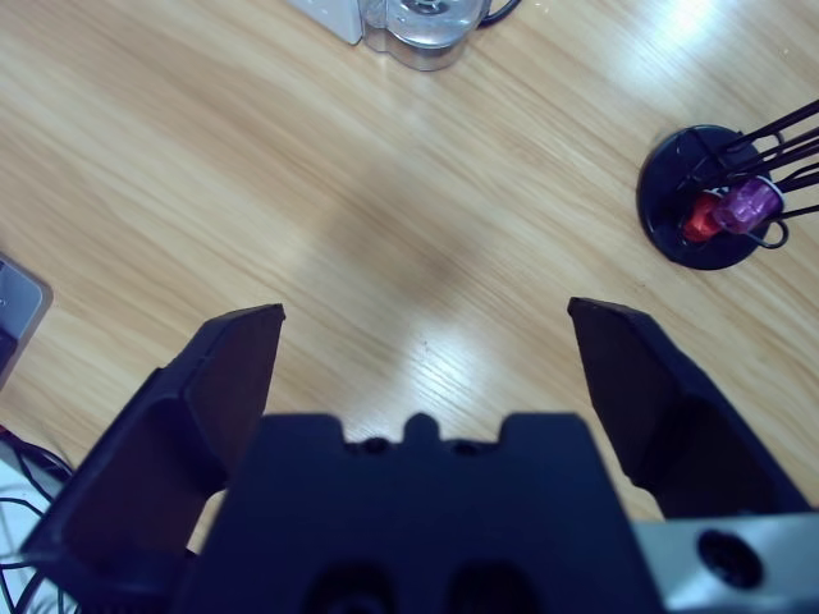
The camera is twenty-nine centimetres above the work surface.
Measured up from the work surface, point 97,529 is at twenty-four centimetres.
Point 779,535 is twenty-five centimetres above the work surface.
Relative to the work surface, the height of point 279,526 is twenty-five centimetres.
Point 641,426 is twenty-one centimetres above the work surface.
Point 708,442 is twenty-two centimetres above the work surface.
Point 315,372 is zero centimetres above the work surface.
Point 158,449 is twenty-two centimetres above the work surface.
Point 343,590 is twenty-five centimetres above the work surface.
